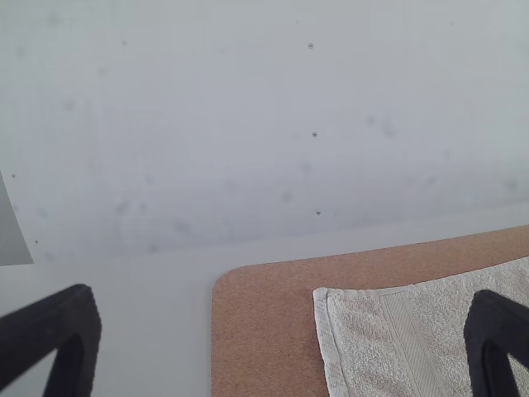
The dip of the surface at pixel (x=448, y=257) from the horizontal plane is 1 degree.
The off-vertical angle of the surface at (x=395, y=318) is 90 degrees.
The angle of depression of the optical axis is 29 degrees.
